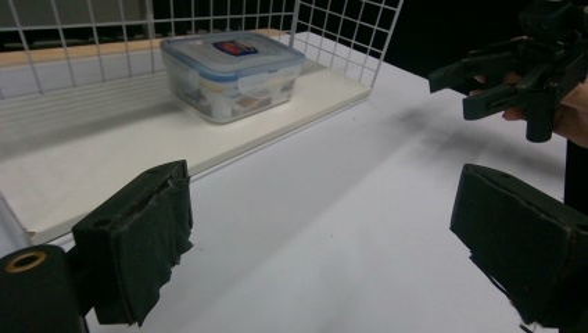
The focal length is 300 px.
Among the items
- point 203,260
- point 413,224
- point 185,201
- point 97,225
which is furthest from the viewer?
point 413,224

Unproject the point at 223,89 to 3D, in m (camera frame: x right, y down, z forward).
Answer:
(-0.058, -0.064, 0.248)

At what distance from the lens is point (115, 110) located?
0.261 m

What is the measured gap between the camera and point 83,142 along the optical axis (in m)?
0.222

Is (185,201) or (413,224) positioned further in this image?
(413,224)

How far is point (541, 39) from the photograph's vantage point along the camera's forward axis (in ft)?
0.946

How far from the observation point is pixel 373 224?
9.12 inches

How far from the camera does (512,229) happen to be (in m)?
0.073

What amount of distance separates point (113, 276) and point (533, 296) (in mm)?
91

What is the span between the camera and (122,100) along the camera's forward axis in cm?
27.7

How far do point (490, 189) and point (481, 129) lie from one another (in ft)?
1.317

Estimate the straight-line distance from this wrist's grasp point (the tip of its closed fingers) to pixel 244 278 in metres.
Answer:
0.094

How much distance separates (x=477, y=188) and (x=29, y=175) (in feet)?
0.793

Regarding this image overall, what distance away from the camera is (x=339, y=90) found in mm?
389

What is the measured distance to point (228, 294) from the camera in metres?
0.167

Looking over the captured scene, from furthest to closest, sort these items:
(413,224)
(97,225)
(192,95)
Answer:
(192,95), (413,224), (97,225)

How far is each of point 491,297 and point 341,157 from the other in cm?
16.1

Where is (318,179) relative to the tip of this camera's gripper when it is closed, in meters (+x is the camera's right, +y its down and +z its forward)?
(0.011, 0.004, 0.148)

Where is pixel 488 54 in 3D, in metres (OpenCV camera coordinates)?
(0.220, -0.127, 0.337)

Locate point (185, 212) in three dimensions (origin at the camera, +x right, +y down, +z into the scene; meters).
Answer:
(-0.032, 0.013, 0.087)

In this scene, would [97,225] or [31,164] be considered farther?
[31,164]

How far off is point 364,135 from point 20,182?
29.6 cm

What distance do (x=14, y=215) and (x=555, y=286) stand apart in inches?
9.18

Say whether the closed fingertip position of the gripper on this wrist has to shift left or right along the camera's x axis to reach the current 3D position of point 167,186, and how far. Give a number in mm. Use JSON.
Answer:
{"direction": "left", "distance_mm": 44}

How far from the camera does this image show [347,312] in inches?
6.76

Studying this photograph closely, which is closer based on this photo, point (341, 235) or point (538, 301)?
point (538, 301)

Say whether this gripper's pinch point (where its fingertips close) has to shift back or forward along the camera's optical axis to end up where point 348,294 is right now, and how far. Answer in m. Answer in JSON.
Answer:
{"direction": "forward", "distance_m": 0.067}
